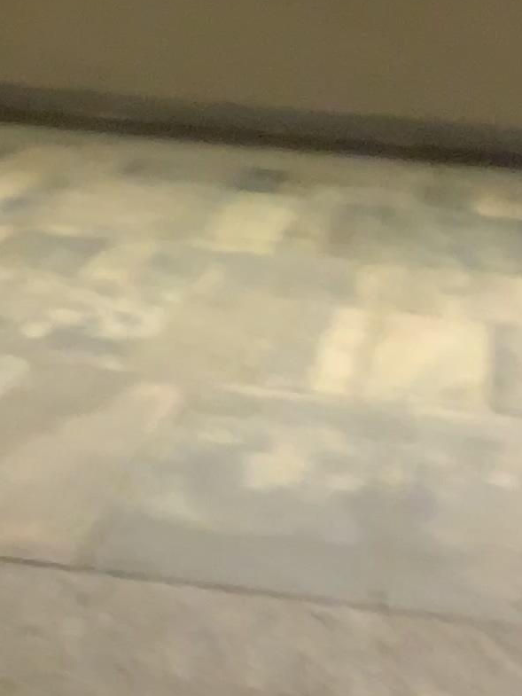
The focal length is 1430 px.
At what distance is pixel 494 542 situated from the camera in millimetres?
1532

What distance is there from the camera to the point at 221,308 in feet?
7.53

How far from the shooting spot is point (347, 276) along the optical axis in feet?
8.49

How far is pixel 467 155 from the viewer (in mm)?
3973

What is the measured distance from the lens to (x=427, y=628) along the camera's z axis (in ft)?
4.29

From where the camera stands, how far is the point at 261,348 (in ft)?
6.91

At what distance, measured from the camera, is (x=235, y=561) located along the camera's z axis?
1441 millimetres

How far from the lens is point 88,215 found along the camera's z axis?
9.51 feet
